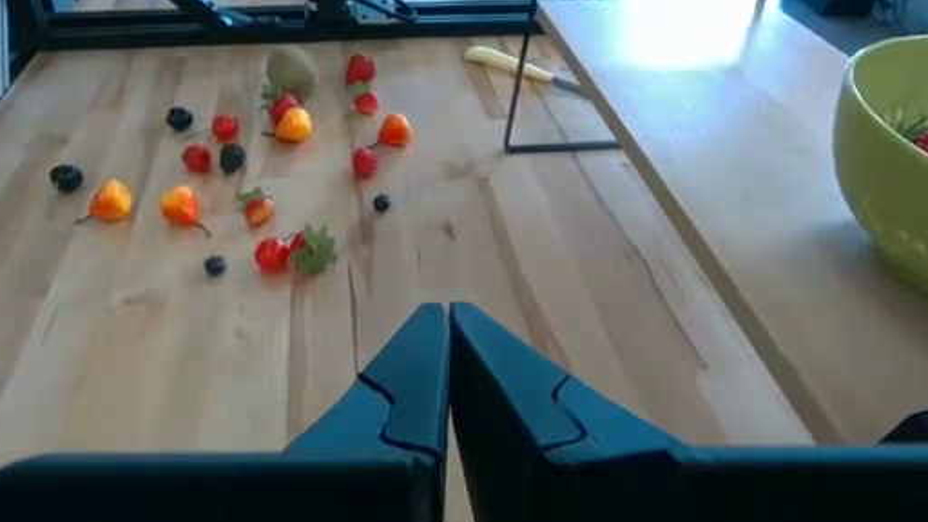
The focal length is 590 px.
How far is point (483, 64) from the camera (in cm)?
69.8
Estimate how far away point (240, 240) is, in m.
0.469
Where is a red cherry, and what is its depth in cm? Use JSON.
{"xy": [363, 154], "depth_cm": 53.1}
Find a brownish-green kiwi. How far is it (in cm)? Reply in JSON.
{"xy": [290, 73], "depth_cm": 61.0}
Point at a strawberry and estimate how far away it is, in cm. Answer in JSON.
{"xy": [359, 71], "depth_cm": 64.3}
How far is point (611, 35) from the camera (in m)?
0.426
